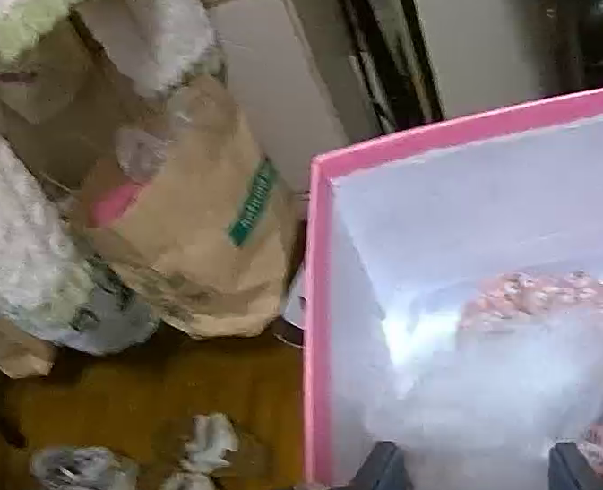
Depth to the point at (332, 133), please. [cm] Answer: 125.1 cm
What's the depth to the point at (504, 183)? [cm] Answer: 25.6 cm
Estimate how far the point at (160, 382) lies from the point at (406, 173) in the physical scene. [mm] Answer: 1097 mm
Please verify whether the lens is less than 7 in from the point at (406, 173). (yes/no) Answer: no
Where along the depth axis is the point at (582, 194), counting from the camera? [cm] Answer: 25.7 cm
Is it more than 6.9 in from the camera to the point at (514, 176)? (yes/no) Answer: yes
